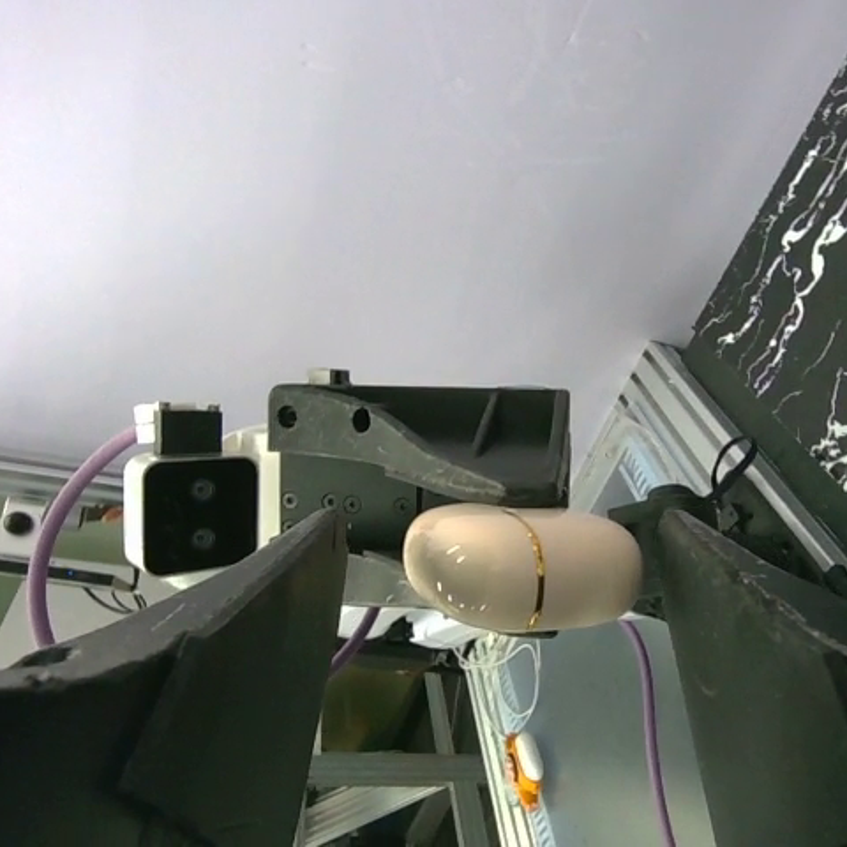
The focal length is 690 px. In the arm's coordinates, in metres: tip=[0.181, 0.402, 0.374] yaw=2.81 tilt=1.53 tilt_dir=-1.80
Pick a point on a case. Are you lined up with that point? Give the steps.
Case: pixel (521, 567)
Spot straight below the gripper: (496, 520)
Error right in the image ≈ 0.014 m
Error up in the image ≈ -0.016 m
Image right, in the arm's axes = (cos(yaw), sin(yaw)) = (cos(2.81), sin(2.81)) = (-0.946, 0.326)
Image up, in the arm's axes = (-sin(yaw), cos(yaw)) = (-0.326, -0.946)
Move = error right × image right + error up × image up = 0.014 × (-0.946, 0.326) + (-0.016) × (-0.326, -0.946) = (-0.008, 0.020) m
Goal = tip + move = (0.181, 0.402) + (-0.008, 0.020) = (0.173, 0.422) m
Distance to move = √((-0.008)² + 0.020²) = 0.022 m
Lined up (within 0.02 m)? 0.022 ≥ 0.02, so no
